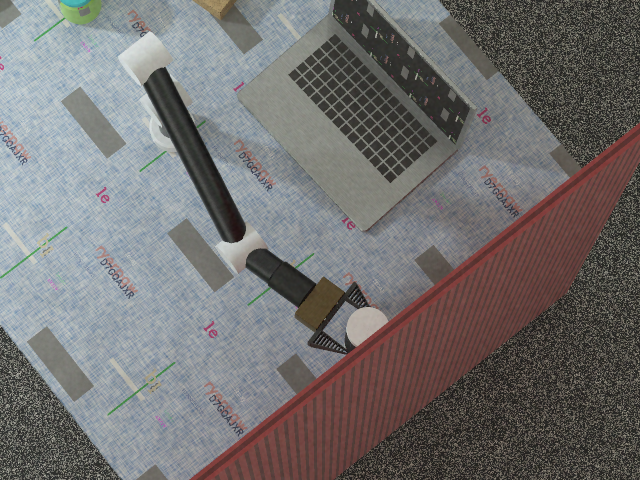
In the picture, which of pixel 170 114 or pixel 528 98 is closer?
pixel 170 114

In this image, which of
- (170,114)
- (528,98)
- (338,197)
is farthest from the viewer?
(528,98)

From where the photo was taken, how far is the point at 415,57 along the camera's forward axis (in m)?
3.73

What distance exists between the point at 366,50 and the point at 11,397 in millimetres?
1210

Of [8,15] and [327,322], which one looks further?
[8,15]

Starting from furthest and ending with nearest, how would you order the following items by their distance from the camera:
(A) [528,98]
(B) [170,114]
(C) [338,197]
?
(A) [528,98] > (C) [338,197] > (B) [170,114]

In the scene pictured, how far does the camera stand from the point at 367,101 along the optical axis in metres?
3.89

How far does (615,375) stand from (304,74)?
3.679 feet

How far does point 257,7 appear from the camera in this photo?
12.939 ft

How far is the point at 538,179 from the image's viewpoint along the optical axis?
3876 mm

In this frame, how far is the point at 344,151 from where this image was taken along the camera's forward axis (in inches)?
152.54

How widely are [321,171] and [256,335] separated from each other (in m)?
0.31

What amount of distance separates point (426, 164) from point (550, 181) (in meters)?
0.22

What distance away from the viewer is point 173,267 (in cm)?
384.3

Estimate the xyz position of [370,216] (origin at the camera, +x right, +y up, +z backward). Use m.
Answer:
(0.087, 0.040, -3.850)

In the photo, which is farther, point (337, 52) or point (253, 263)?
point (337, 52)

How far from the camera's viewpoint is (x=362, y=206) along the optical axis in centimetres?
385.3

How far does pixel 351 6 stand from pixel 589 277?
1.11 meters

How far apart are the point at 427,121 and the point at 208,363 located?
56.7 cm

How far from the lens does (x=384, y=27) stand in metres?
3.75

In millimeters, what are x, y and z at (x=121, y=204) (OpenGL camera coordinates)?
(-343, 61, -3867)

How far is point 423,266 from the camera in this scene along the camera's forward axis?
3843 mm

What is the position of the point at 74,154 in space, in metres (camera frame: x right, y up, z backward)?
(-0.426, 0.148, -3.886)
